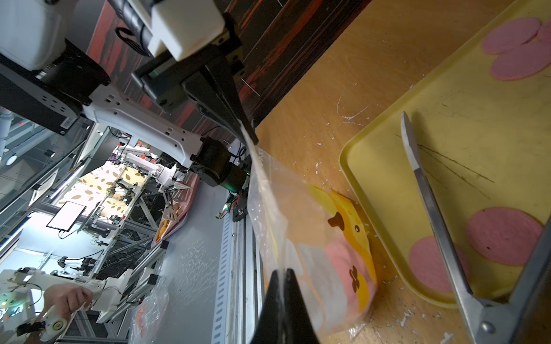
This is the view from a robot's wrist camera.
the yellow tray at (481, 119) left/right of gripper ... right
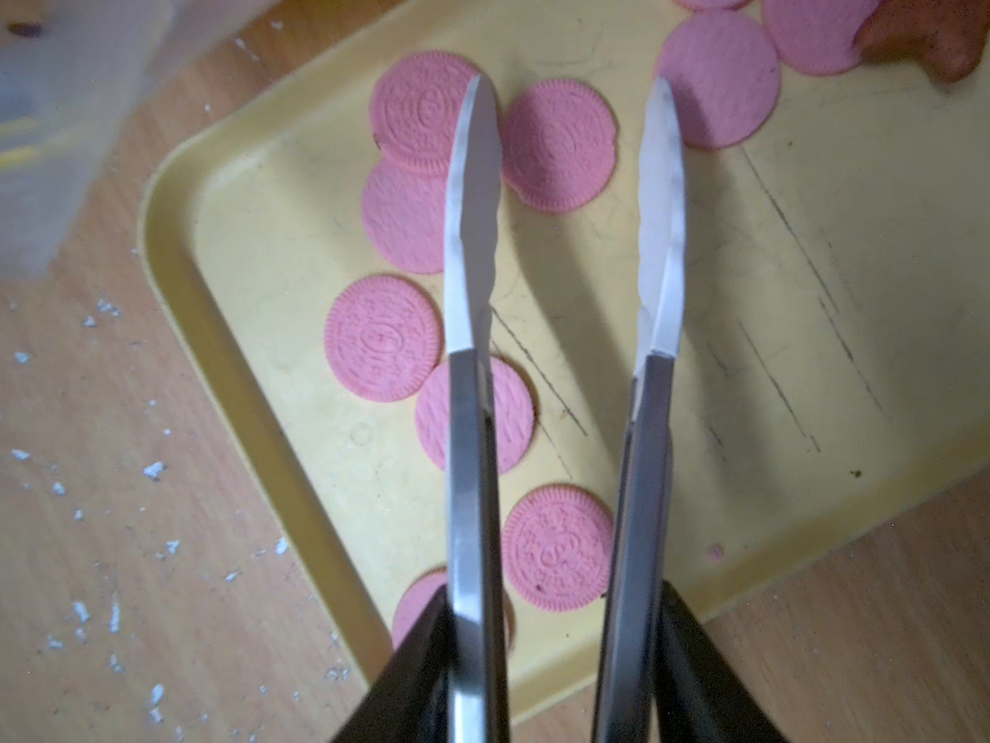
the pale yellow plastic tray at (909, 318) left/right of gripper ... right
